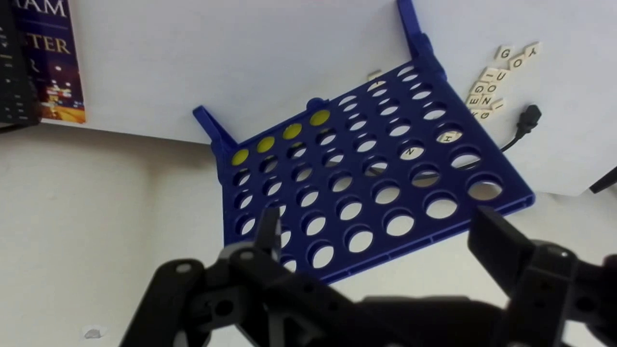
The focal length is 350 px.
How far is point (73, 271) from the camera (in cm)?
36.3
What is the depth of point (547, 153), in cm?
61.9
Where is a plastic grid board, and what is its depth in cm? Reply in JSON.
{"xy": [410, 94], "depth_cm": 34.0}
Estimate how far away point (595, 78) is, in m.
0.507
